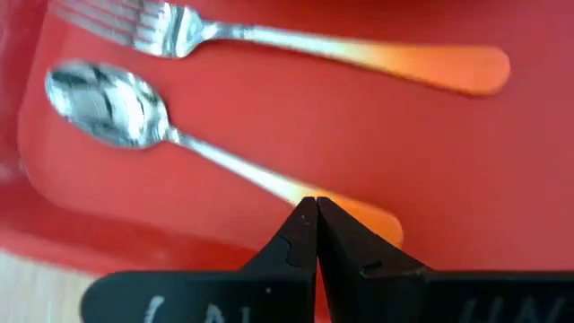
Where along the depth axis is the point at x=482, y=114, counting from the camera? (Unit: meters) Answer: about 0.129 meters
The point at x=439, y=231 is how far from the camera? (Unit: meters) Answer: about 0.127 meters
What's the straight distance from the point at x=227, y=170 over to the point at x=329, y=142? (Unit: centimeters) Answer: about 5.2 centimeters
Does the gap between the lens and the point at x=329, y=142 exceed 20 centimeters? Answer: no
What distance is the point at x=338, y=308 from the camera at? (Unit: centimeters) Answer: about 7.8 centimeters
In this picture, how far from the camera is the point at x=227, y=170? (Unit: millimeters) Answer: about 145 millimeters
